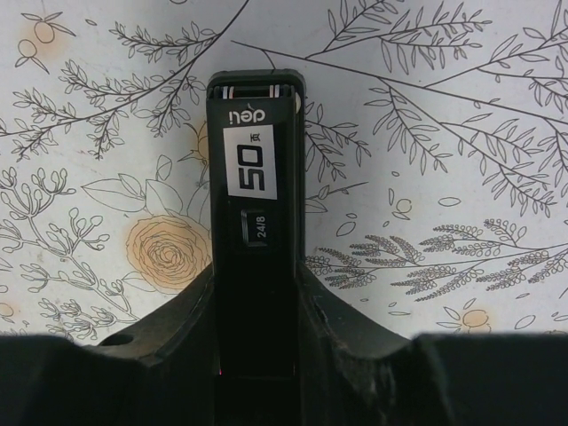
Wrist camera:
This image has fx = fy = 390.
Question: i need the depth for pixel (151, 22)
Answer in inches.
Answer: 5 inches.

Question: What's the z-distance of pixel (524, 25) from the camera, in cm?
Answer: 12 centimetres.

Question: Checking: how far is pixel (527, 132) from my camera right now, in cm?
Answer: 14 centimetres.

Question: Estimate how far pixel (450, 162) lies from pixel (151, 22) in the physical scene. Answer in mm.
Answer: 112 millimetres.

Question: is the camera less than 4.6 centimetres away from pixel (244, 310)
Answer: No.

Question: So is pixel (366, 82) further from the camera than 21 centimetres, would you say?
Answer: No.

